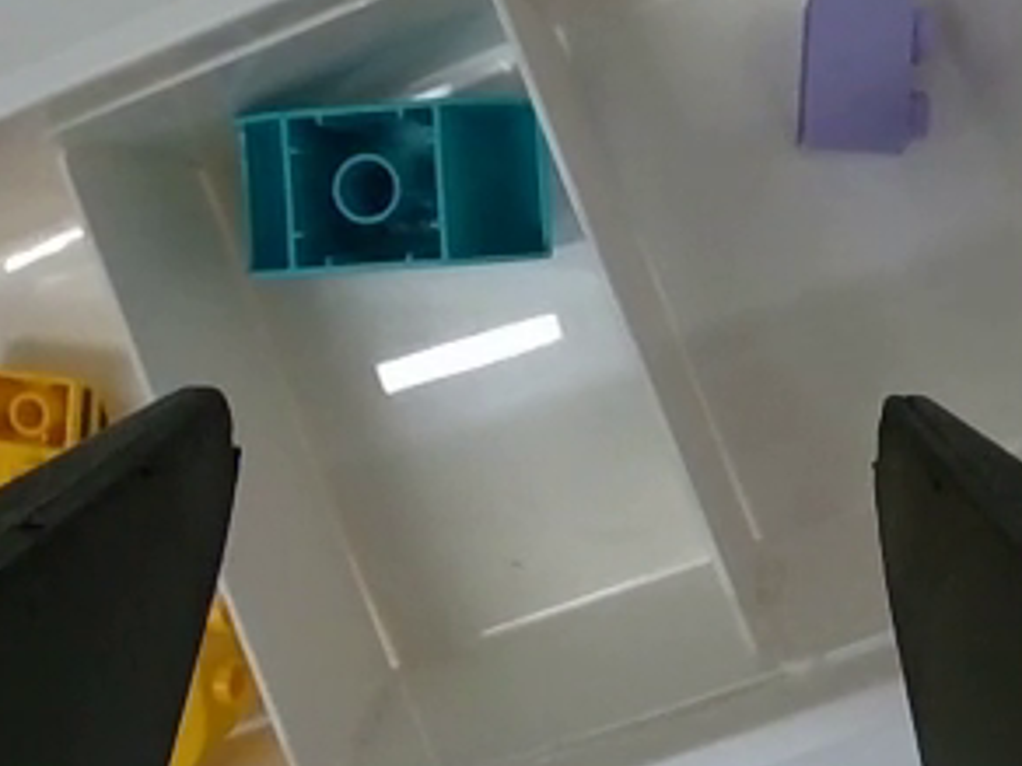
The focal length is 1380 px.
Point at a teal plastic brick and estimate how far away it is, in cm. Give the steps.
Location: (404, 180)
Edges: (392, 107), (402, 264)
Size in the image = √((402 - 392)² + (264 - 107)²) = 157 px
Physical size ≈ 3.1 cm
Depth = focal length × physical size / size in the image = 1380 × 3.1 / 157 = 27.2 cm
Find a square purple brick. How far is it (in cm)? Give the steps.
Location: (862, 103)
Edges: (803, 66), (918, 66)
Size in the image = 918 - 803 = 115 px
Physical size ≈ 2.2 cm
Depth = focal length × physical size / size in the image = 1380 × 2.2 / 115 = 26.4 cm
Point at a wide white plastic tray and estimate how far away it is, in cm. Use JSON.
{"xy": [565, 564], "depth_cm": 30.5}
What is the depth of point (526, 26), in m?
0.253
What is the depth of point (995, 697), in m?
0.104
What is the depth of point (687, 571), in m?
0.301
